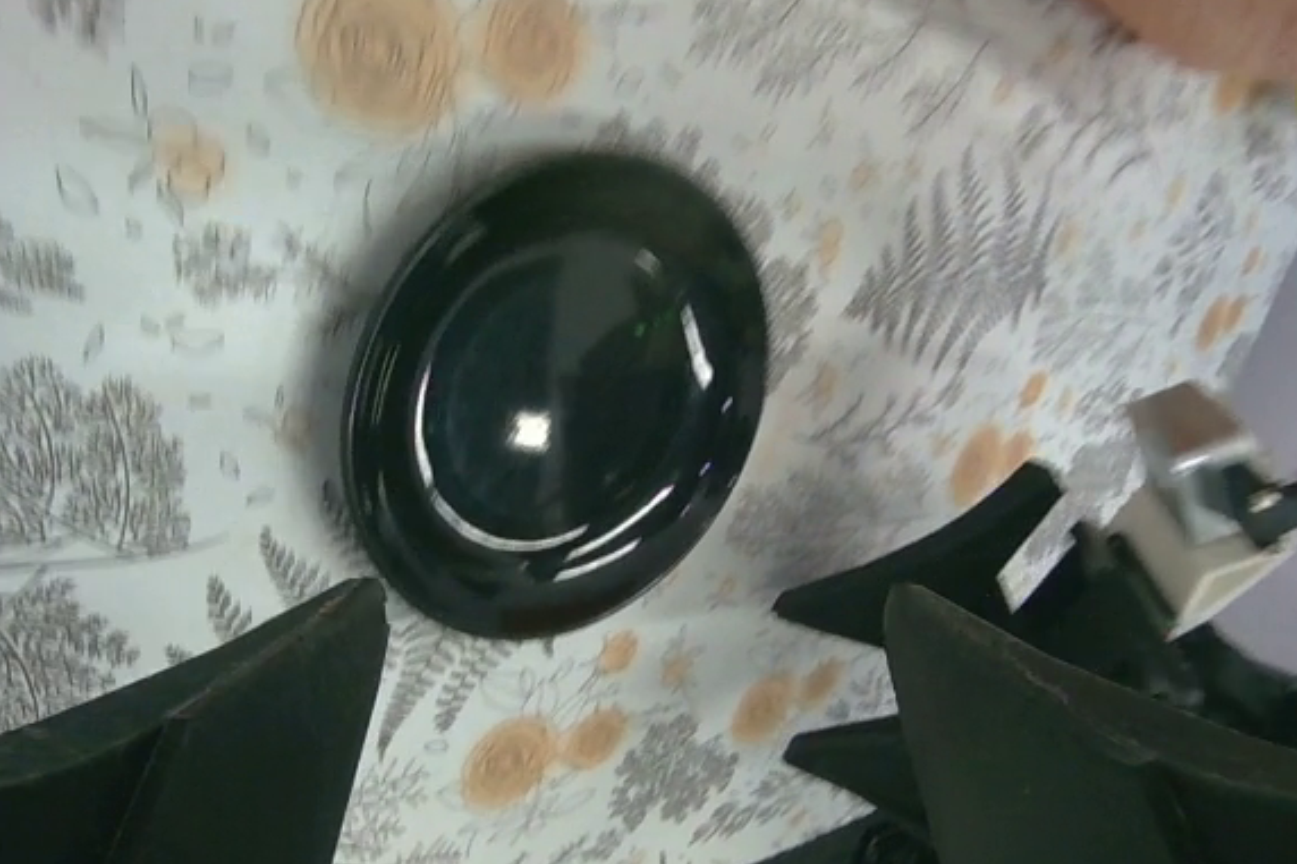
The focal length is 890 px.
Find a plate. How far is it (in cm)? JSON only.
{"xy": [556, 386], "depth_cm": 26.4}
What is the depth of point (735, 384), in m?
0.300
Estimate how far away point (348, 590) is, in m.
0.135
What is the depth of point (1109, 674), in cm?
27.5
